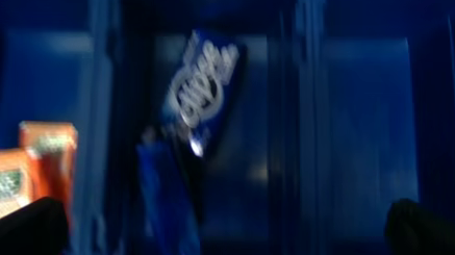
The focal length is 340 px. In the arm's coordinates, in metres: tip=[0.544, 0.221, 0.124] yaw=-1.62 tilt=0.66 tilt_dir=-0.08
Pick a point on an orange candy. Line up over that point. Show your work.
Orange candy: at (4, 183)
Going straight down, the gripper lands at: (227, 172)
Gap right in the picture ≈ -0.117 m
Gap up in the picture ≈ -0.007 m
Picture right, in the arm's axes = (cos(yaw), sin(yaw)) = (cos(-1.62), sin(-1.62)) = (-0.049, -0.999)
Picture up, in the arm's axes = (-sin(yaw), cos(yaw)) = (0.999, -0.049)
Move = gap right · picture right + gap up · picture up = -0.117 · (-0.049, -0.999) + (-0.007) · (0.999, -0.049) = (-0.001, 0.117) m
New position = tip + move = (0.544, 0.221) + (-0.001, 0.117) = (0.543, 0.338) m
Distance to move = √((-0.001)² + 0.117²) = 0.117 m
Already lined up (within 0.02 m)? 0.117 ≥ 0.02, so no
